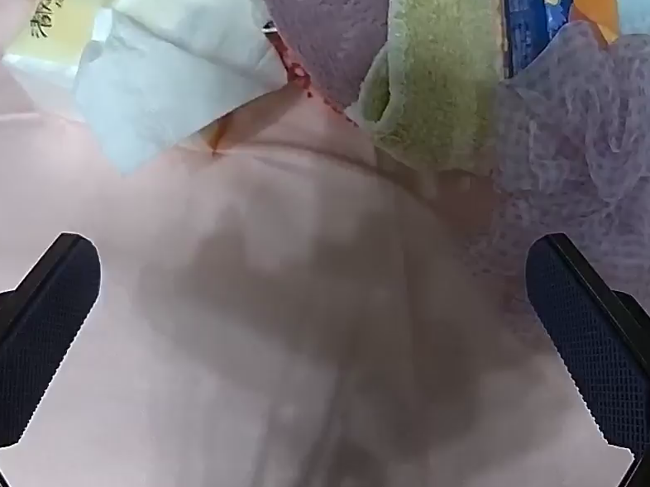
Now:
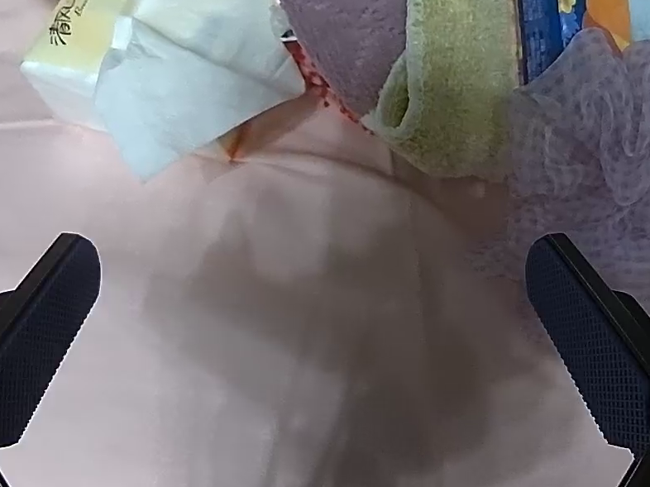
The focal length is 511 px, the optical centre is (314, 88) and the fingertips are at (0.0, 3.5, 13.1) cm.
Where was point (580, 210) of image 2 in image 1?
[565, 205]
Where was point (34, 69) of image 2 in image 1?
[16, 61]
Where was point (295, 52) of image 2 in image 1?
[277, 43]
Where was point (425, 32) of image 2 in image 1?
[408, 24]
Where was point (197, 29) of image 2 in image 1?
[178, 20]
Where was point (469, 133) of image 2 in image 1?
[453, 126]
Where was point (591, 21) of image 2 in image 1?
[578, 13]
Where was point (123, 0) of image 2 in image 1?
out of view
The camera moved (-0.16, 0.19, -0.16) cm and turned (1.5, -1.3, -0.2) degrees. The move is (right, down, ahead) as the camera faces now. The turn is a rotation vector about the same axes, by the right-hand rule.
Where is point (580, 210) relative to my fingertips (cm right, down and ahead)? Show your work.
In image 1: (565, 205)
Lens distortion: too large to triangulate
Depth by eye ≈ 13.5 cm
Right of the camera ≈ 7.9 cm
Down from the camera ≈ 3.6 cm
Offset = (right, down, depth) − fingertips = (7.9, 3.6, 13.5) − (0.0, 3.5, 13.1) = (7.9, 0.1, 0.4) cm
Between the fingers? no
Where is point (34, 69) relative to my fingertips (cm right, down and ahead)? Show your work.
In image 1: (16, 61)
Lens distortion: too large to triangulate
Depth by eye ≈ 18.6 cm
Right of the camera ≈ -11.4 cm
Down from the camera ≈ -0.8 cm
Offset = (right, down, depth) − fingertips = (-11.4, -0.8, 18.6) − (0.0, 3.5, 13.1) = (-11.4, -4.3, 5.5) cm
Between the fingers? no
